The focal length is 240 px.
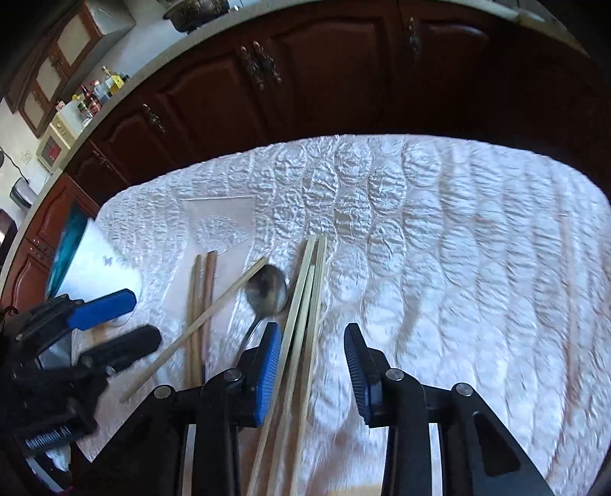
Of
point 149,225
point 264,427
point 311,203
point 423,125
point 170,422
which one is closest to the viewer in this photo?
point 170,422

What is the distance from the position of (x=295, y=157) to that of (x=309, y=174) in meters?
0.023

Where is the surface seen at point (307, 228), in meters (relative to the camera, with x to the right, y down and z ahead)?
(0.000, -0.036, 0.197)

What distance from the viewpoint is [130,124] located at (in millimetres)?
554

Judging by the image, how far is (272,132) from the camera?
660 millimetres

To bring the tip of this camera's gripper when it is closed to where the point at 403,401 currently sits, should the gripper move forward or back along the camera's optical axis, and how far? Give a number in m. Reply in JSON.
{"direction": "back", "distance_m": 0.067}

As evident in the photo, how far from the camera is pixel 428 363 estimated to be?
13.3 centimetres

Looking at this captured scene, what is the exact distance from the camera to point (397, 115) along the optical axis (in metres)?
0.554

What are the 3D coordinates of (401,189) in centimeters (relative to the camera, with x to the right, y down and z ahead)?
(7.3, -6.3, 16.4)

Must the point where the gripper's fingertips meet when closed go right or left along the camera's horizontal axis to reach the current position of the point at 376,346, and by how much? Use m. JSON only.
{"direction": "right", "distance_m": 0.046}

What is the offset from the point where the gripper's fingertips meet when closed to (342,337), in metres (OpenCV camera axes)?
(0.023, 0.010, 0.030)

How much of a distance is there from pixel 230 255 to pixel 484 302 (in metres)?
0.222

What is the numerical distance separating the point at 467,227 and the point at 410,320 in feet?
0.271

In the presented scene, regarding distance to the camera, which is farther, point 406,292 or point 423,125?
point 423,125

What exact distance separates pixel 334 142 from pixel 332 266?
0.352 ft

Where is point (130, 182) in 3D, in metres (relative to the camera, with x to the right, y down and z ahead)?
(-0.831, -0.416, 0.818)

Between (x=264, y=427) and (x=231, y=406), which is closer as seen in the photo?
(x=231, y=406)

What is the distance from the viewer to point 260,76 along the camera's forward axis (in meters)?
0.483

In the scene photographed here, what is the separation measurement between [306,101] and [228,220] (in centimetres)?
55.6

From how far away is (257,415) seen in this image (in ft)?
0.214

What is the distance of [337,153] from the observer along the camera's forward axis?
0.179 metres

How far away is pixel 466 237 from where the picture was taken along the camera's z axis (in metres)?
0.146

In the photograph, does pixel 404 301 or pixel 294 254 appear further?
pixel 294 254

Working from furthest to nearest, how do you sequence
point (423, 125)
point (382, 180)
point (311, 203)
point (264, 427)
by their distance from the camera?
point (423, 125) → point (311, 203) → point (382, 180) → point (264, 427)

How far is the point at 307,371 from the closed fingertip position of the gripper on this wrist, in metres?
0.039

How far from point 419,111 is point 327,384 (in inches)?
29.17

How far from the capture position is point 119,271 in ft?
0.716
